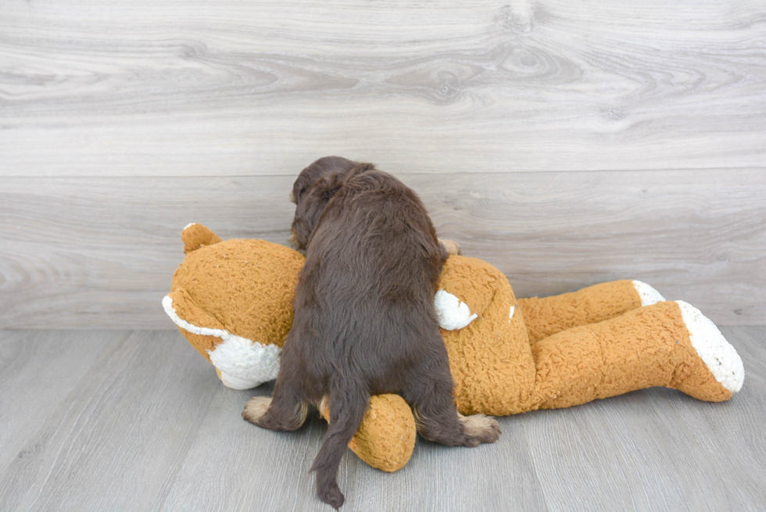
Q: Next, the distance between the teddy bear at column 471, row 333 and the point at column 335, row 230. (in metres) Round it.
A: About 0.19 m
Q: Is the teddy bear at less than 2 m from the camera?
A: Yep
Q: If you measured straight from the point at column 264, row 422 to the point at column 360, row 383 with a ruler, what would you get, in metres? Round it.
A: About 0.14 m
